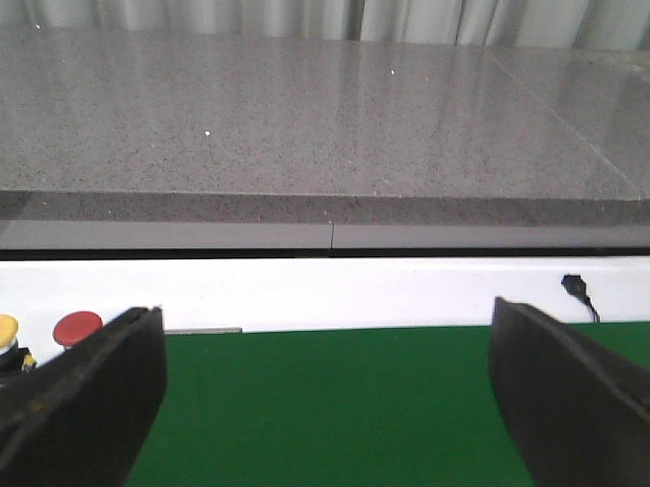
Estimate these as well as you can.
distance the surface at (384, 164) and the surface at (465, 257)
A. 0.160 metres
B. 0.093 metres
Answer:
A. 0.160 metres
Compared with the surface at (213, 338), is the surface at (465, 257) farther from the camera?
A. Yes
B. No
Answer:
A. Yes
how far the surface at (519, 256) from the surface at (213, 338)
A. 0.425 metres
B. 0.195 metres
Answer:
A. 0.425 metres
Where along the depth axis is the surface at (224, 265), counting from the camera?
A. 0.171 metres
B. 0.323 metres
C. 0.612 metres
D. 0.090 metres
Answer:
C. 0.612 metres
